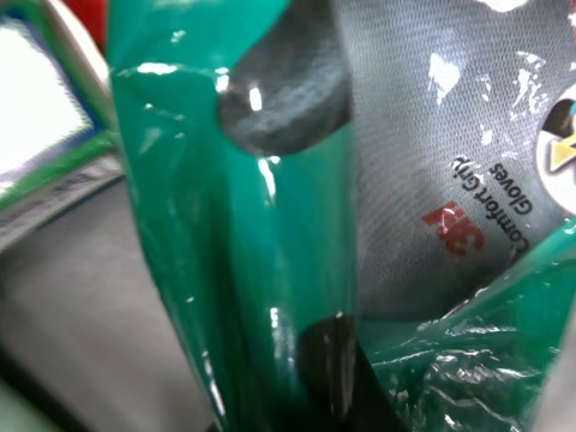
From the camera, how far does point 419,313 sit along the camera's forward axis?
103 millimetres

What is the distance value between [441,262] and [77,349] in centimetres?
10.3

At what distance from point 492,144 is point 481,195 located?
13mm

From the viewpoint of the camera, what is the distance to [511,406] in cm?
11.1

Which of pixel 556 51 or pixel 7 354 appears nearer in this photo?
pixel 556 51

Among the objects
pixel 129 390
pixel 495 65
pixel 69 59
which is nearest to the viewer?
pixel 69 59

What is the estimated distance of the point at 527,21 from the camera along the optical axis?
3.57 inches

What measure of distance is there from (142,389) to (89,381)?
0.048 feet

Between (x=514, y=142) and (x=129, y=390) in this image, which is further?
(x=129, y=390)

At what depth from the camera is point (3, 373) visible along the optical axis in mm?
112

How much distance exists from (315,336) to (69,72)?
0.07 m

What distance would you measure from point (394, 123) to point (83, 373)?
4.31 inches

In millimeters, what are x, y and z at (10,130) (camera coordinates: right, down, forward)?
(-49, -15, 72)

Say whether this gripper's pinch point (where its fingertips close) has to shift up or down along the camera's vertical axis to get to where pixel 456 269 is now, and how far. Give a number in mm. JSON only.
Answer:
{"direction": "up", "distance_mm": 20}

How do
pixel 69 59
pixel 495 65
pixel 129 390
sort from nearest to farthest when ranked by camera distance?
pixel 69 59 < pixel 495 65 < pixel 129 390

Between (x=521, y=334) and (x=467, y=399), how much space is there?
0.03 m

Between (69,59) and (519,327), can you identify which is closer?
(69,59)

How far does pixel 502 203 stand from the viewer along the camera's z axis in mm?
95

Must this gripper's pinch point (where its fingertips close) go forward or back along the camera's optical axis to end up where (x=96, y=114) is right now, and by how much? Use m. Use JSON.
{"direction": "back", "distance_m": 0.021}

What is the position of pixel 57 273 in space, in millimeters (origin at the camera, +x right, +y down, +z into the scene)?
(-61, 15, 107)

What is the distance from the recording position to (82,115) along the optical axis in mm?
73

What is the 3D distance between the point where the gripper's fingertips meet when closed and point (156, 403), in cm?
5.2

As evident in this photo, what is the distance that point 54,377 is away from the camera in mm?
113

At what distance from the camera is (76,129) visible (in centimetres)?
7.3

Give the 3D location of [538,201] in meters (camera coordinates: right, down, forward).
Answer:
(0.064, -0.004, 0.095)

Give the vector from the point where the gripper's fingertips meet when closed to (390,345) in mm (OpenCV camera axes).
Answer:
(22, 1, 9)

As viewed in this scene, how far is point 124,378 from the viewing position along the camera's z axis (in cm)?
11.3
